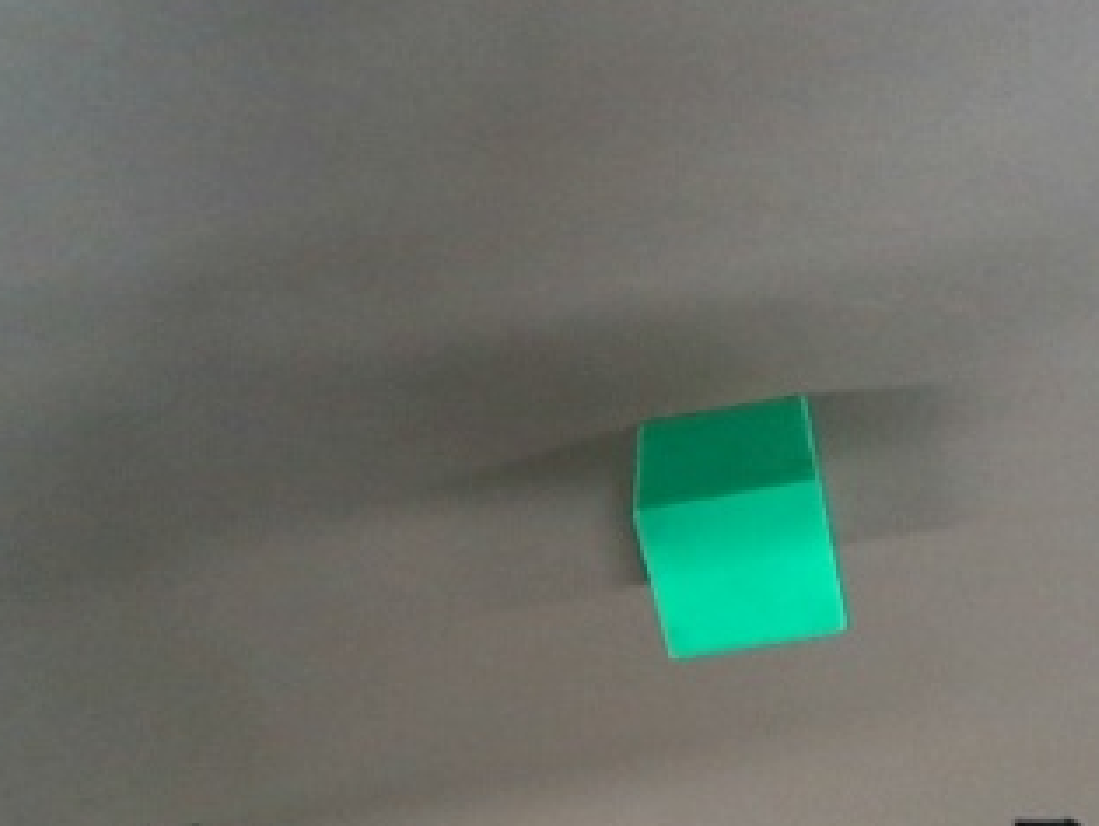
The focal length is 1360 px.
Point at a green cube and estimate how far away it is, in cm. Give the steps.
Location: (733, 505)
Edge pixels: (712, 409), (755, 647)
Apparent span = √((755 - 712)² + (647 - 409)²) = 242 px
Physical span ≈ 4.9 cm
Distance = focal length · physical span / apparent span = 1360 · 4.9 / 242 = 27.5 cm
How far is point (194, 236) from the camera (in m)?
0.267
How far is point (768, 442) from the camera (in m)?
0.270
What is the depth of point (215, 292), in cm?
27.3
